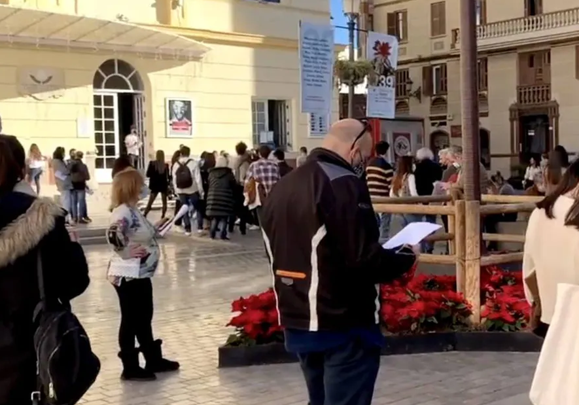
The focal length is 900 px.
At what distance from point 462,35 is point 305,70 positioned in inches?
120

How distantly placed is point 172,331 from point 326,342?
5.38 m

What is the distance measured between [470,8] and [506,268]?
2.84 metres

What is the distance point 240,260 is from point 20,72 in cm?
966

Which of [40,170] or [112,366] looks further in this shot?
[40,170]

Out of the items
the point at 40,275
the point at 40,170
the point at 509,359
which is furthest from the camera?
the point at 40,170

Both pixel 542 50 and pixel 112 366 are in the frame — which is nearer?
pixel 112 366

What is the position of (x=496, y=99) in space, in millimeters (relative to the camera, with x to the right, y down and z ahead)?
(9815, -4906, 42825)

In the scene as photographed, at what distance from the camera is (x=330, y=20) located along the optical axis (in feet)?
92.3

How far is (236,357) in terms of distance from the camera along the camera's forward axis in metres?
7.22

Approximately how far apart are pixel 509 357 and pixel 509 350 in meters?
0.21

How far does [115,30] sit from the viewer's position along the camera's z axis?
21.6 metres

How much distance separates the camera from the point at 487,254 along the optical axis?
803 centimetres

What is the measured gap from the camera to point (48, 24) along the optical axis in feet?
67.9

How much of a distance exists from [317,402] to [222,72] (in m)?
21.8

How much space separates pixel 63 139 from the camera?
22305 millimetres

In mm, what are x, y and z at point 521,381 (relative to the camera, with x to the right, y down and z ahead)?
(1674, 1288, 6481)

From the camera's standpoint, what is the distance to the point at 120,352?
22.8ft

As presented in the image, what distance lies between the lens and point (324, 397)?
388cm

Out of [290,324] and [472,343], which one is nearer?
[290,324]

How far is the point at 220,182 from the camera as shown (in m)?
17.5

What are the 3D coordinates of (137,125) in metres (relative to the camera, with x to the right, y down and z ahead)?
(-4.03, -2.02, 23.87)

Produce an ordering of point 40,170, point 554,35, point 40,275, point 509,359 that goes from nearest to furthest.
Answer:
point 40,275 → point 509,359 → point 40,170 → point 554,35
